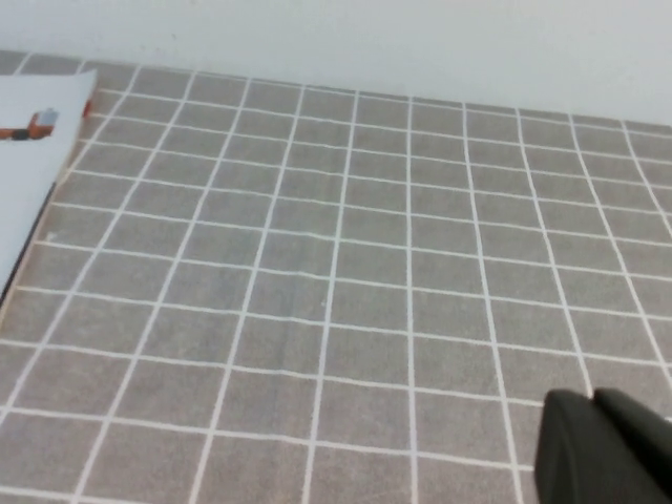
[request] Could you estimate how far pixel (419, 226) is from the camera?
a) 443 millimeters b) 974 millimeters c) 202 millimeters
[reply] a
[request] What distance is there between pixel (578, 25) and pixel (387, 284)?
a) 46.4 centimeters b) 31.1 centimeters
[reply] b
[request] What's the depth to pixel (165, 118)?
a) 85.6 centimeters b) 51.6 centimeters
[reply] b
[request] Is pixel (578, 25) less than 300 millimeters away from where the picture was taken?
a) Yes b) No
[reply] b
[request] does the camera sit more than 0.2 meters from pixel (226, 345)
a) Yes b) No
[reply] a
